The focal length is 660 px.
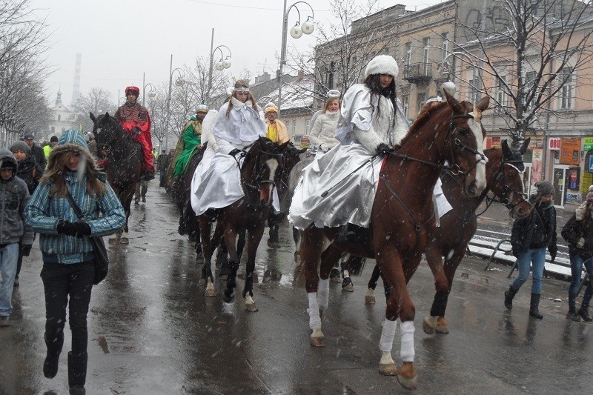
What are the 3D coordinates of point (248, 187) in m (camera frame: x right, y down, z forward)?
(-0.61, -0.13, 8.42)

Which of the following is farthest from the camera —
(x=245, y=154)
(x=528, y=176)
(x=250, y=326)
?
(x=528, y=176)

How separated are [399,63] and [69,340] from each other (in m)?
29.3

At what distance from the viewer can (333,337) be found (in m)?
7.25

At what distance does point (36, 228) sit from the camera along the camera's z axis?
4.90m

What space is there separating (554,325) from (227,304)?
4.46 meters

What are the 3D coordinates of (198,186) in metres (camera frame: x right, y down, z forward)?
(-1.40, -0.16, 9.32)

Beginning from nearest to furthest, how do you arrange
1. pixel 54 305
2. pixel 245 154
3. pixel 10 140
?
1. pixel 54 305
2. pixel 245 154
3. pixel 10 140

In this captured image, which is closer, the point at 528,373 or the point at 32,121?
the point at 528,373

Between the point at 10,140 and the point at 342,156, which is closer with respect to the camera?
the point at 342,156

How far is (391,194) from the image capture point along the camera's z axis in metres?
6.03

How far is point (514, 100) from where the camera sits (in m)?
17.1

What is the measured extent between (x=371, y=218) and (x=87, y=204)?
2576mm

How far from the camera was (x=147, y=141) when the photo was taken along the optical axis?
13.2 m

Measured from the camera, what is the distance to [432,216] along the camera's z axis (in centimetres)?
620

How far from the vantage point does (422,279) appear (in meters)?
11.7

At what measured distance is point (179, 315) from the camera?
304 inches

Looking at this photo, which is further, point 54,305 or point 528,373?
point 528,373

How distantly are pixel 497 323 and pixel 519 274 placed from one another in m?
1.21

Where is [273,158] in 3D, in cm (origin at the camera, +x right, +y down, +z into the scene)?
(-28, -49, 813)

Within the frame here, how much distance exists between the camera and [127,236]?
13.8 meters

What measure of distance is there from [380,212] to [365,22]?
22.2m

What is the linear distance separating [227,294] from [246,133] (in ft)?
8.05
